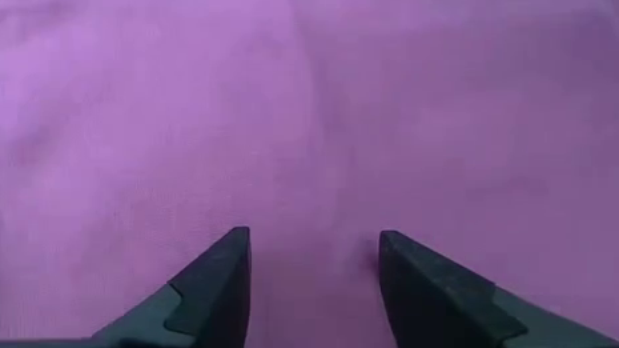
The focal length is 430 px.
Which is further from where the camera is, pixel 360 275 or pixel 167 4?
pixel 167 4

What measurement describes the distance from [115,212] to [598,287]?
0.437 ft

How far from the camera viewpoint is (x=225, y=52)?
0.449 feet

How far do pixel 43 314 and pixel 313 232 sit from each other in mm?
74

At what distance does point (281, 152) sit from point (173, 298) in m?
0.067

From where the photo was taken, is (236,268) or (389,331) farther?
(389,331)

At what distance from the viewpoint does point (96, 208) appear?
11.6 centimetres

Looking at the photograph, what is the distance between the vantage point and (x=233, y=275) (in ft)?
0.261

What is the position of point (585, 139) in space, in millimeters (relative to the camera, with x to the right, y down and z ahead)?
(82, -10, 136)

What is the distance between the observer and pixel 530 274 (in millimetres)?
121

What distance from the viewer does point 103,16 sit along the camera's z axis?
0.449ft

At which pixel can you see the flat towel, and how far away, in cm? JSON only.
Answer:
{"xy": [312, 220], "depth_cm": 12.1}

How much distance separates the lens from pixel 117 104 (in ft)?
0.416

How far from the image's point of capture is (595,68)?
0.145 meters

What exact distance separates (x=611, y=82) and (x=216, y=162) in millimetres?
127

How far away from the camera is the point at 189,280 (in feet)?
0.242

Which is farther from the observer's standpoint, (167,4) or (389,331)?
(167,4)

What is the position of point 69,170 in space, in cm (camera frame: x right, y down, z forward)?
(-6.9, -0.1, 11.8)
